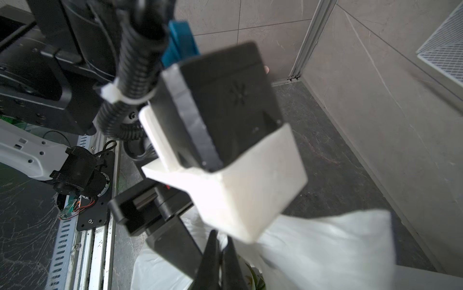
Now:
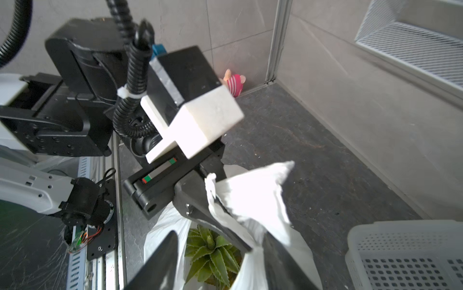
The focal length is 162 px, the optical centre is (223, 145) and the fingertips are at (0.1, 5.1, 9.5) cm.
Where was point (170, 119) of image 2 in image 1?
[186, 163]
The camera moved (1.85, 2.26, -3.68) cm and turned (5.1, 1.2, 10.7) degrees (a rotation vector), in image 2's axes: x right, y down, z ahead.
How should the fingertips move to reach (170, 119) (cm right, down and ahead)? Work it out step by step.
Match in image 1: (186, 163)
Lens distortion: small
With the camera's turn undone = (186, 163) rotated by (-5.1, -1.2, -10.7) degrees = (187, 185)
Parallax in y = 185 - 119 = 66 px
Pixels from centre = 185 - 145 = 40 px
Depth = (focal length * move down - pixels from centre * move ahead) / parallax = (162 * 2.26 - 40 * (-3.68)) / 66 = (366.12 - (-147.2)) / 66 = 513.32 / 66 = 7.8 cm
Right of the camera = (x - centre x) * depth / focal length = (170 - 223) * 7.8 / 162 = -2.6 cm
Down from the camera = (y - centre y) * depth / focal length = (119 - 145) * 7.8 / 162 = -1.3 cm
Offset = (right, down, depth) - fingertips = (-2.6, -1.3, 7.8) - (0.1, 5.1, 9.5) = (-2.7, -6.4, -1.7) cm
Would the fingertips close on that exact spot? no
